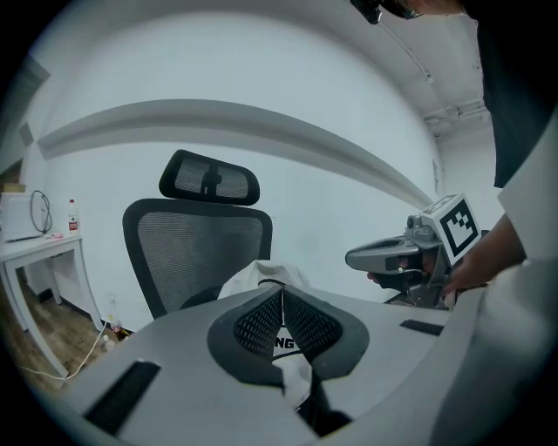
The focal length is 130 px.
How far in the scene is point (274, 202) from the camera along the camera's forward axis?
2.195 ft

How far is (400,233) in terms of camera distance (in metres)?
1.078

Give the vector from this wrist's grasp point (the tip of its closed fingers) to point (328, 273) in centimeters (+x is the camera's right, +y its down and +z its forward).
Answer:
(31.2, 28.8, 70.1)

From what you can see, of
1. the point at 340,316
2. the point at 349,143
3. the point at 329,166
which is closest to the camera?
the point at 340,316

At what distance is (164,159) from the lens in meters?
0.485

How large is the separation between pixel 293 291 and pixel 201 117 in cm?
81.3

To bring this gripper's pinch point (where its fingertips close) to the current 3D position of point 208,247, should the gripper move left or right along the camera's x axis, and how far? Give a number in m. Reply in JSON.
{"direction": "left", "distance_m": 0.233}

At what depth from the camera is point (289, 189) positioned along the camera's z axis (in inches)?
27.04

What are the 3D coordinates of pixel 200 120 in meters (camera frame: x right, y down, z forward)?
(-0.401, -0.520, 0.510)

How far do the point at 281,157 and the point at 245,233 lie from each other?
44.4 centimetres

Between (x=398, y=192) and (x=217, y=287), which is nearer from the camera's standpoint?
(x=217, y=287)

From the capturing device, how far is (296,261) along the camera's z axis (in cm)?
73.0

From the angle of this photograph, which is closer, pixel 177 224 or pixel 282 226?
pixel 177 224

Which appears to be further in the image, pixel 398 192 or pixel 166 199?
pixel 398 192

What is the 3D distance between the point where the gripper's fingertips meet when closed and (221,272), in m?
0.370

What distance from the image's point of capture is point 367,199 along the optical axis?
0.873 metres

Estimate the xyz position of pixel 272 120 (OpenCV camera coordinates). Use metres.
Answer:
(-0.035, -0.490, 0.538)

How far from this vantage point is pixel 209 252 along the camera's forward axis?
383 mm

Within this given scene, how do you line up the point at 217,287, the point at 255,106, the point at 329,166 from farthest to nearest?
1. the point at 329,166
2. the point at 255,106
3. the point at 217,287

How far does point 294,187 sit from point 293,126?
12.47 inches

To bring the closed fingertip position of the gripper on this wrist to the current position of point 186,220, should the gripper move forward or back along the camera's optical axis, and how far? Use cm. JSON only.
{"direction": "forward", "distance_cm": 23.1}

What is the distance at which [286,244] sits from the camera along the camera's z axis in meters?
0.706

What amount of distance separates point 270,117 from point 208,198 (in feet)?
1.523

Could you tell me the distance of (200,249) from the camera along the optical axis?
1.191 ft

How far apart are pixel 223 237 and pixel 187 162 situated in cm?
27.0

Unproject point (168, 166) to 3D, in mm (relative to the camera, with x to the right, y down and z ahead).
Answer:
(-296, -149, 274)

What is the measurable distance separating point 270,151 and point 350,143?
17.59 inches
